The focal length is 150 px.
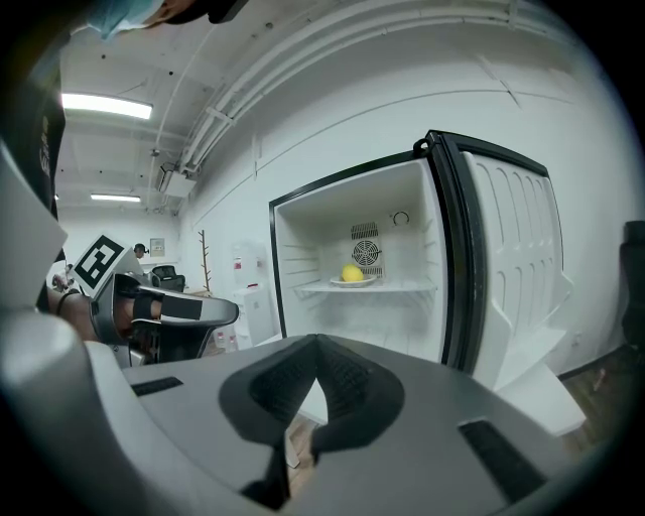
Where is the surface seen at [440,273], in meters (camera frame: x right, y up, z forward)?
(0.205, -0.025, 0.220)

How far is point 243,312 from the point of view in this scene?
1214 millimetres

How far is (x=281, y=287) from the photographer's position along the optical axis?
397 mm

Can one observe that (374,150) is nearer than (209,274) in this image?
Yes

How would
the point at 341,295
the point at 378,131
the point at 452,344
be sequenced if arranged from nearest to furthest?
the point at 452,344, the point at 341,295, the point at 378,131

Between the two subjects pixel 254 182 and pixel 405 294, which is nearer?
pixel 405 294

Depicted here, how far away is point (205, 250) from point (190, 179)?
1502mm

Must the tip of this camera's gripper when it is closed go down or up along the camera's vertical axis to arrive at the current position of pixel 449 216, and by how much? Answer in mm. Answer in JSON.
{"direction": "up", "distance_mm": 117}

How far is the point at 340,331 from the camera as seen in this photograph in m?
0.479

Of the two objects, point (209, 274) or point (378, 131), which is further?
point (209, 274)

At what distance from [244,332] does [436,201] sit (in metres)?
1.553

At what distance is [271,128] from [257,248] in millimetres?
1363

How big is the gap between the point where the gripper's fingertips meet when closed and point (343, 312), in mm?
454

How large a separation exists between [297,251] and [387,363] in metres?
0.417

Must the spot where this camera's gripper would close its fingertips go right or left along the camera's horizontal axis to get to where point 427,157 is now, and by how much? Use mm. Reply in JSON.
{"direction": "right", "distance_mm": 197}

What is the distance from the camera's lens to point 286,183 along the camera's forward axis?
126.2 cm

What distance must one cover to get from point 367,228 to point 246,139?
2.177 meters

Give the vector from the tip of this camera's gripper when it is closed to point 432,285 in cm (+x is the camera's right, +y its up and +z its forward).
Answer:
(22.7, 0.1, 15.1)

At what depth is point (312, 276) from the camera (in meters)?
0.517

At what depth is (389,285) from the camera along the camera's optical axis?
1.089ft

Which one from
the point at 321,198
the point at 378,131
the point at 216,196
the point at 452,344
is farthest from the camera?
the point at 216,196

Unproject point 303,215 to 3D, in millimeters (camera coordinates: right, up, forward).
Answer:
(-51, 136, 458)

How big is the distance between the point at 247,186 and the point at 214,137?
88.0 cm

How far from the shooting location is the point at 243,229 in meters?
1.623

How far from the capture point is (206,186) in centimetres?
226.8

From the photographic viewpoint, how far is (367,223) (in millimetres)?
475

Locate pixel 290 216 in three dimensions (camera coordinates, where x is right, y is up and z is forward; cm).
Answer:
(-8.9, 12.8, 44.1)
